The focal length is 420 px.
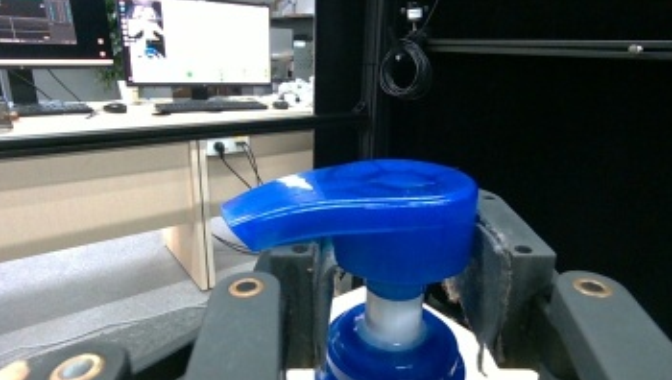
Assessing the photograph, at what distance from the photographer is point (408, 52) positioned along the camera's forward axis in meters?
1.191

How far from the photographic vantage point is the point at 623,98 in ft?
2.887

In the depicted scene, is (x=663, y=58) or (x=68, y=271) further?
(x=68, y=271)

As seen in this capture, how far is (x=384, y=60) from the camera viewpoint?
1264 mm

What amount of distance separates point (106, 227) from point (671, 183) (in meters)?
1.691

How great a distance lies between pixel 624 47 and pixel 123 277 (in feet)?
6.721

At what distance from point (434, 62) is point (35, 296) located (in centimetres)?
185.1

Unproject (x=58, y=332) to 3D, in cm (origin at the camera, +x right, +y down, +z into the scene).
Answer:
(-102.0, 52.7, 158.5)

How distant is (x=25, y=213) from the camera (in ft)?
4.562

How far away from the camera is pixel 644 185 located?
879mm

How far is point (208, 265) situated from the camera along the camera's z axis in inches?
71.50

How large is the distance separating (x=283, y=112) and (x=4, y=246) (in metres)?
1.048

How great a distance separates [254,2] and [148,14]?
438mm

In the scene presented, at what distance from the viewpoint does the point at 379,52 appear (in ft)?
4.193

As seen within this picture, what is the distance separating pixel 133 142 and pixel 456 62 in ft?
2.904

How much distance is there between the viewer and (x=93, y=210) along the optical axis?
1.497m

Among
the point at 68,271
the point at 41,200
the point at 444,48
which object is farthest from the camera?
the point at 68,271

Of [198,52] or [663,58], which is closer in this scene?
[663,58]

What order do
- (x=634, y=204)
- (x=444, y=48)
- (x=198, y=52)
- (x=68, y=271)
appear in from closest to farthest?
(x=634, y=204) → (x=444, y=48) → (x=198, y=52) → (x=68, y=271)

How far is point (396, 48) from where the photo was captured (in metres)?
1.222

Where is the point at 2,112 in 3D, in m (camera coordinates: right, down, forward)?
(-0.958, -0.224, 1.247)

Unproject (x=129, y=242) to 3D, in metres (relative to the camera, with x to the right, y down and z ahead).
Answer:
(-1.096, 0.282, 2.278)

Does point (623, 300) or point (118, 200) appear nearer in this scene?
point (623, 300)
